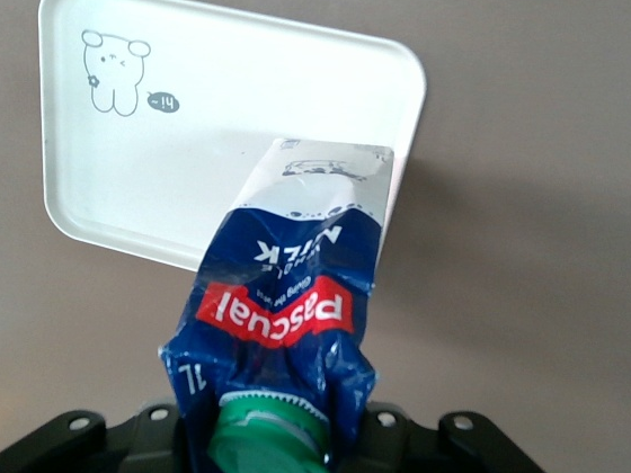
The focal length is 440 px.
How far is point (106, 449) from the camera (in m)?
0.106
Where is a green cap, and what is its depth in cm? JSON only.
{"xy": [270, 444], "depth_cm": 11.3}
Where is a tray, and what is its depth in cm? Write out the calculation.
Pixel: (170, 92)
Edges: (188, 268), (239, 12)
Apparent span = sqrt((239 - 188)^2 + (268 - 12)^2) = 261 px
Actual span ≈ 22.5 cm
Distance = focal length * actual span / apparent span = 440 * 22.5 / 261 = 37.9 cm
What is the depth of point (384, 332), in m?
0.398
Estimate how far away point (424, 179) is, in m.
0.347
